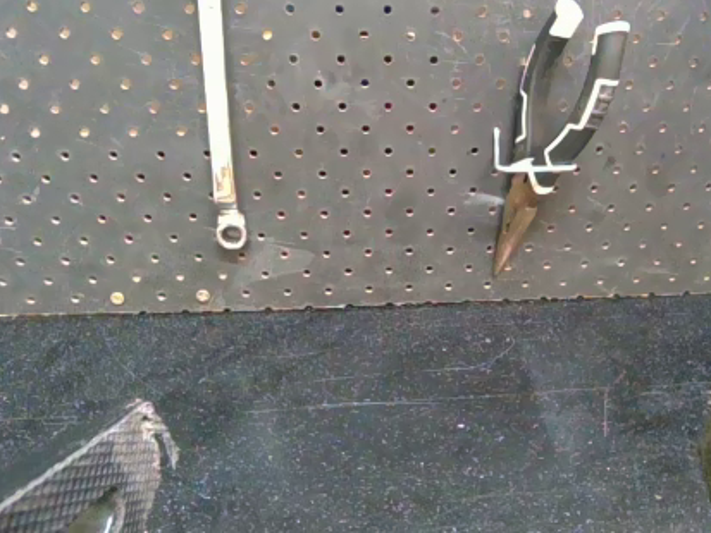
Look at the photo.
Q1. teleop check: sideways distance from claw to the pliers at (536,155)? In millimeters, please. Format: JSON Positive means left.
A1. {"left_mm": -55}

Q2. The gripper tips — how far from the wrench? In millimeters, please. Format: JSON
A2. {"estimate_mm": 266}

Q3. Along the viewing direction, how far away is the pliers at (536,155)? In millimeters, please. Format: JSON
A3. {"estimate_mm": 329}

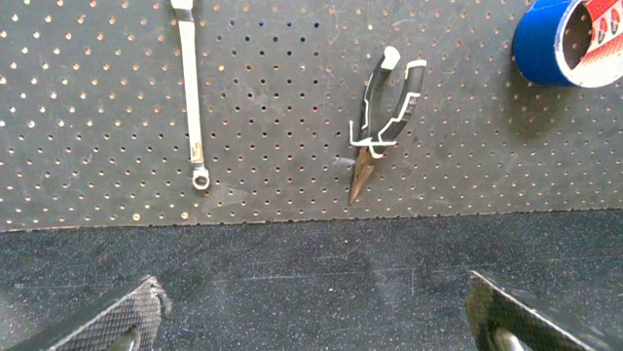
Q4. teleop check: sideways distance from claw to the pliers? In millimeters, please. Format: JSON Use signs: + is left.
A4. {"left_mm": -58}

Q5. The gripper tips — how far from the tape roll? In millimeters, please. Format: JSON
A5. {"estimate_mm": 330}

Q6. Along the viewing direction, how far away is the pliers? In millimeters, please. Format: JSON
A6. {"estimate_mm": 305}

